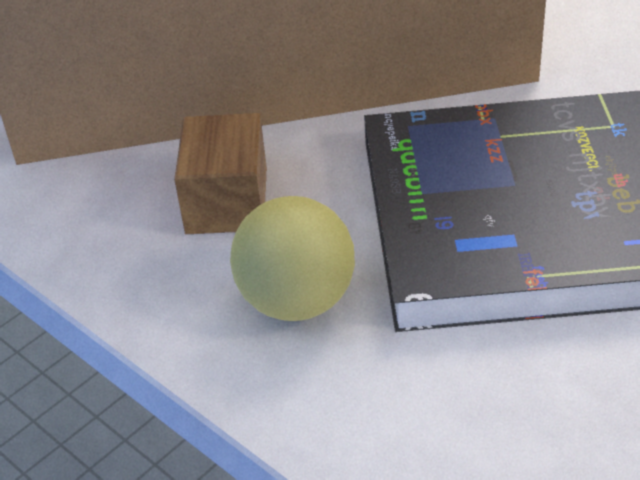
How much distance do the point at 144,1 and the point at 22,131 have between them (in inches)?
4.04

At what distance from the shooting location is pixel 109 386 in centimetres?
150.4

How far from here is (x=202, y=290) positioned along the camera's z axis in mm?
538

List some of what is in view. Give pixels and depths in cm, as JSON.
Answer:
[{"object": "block", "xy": [220, 171], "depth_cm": 54.2}]

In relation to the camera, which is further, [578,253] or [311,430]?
[578,253]

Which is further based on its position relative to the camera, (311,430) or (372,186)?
(372,186)

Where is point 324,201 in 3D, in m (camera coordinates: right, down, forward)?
(0.002, -0.020, 0.581)

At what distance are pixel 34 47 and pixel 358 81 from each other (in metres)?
0.17

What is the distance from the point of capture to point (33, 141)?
611 mm

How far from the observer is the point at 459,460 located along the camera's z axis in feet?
1.50

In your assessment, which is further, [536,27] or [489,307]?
[536,27]

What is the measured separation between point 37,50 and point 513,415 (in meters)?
0.30

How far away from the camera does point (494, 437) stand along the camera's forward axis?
0.47 metres

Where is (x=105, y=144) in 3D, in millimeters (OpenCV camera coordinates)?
(-119, -53, 621)

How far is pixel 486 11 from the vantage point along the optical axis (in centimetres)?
60.8

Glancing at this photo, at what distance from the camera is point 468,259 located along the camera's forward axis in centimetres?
51.4

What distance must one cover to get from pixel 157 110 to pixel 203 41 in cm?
4.9

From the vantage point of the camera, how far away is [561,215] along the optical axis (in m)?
0.53
